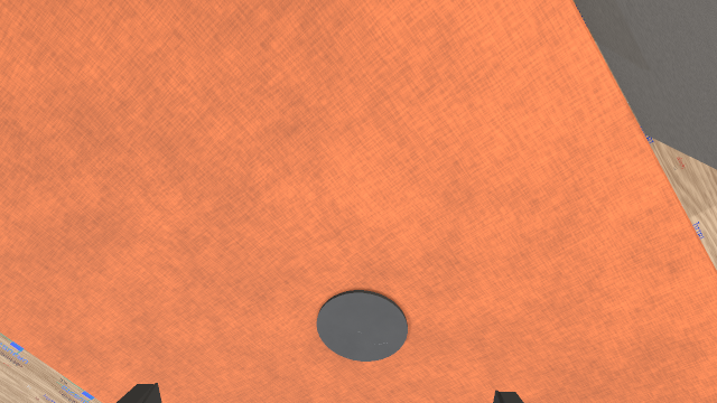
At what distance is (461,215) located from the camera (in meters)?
0.306

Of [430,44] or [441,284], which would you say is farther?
[441,284]

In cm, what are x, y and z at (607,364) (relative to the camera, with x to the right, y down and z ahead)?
(23.6, 15.4, 36.1)

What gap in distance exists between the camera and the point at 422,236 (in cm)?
31.8

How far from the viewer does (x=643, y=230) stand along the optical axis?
0.974 feet

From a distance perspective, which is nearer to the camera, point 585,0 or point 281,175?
point 281,175

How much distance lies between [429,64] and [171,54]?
0.598ft

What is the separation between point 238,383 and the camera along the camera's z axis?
1.391 feet

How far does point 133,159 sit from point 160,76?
0.076m

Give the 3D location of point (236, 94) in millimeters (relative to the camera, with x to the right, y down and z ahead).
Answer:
(-89, -79, 280)

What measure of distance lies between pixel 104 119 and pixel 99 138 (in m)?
0.018

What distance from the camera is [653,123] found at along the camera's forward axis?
0.888 meters

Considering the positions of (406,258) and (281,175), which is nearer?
(281,175)

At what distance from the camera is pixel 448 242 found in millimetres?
318

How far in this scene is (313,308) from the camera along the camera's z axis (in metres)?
0.365

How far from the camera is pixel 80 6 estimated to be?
263 mm

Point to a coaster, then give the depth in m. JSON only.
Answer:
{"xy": [362, 326], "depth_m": 0.363}

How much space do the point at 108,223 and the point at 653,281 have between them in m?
0.474
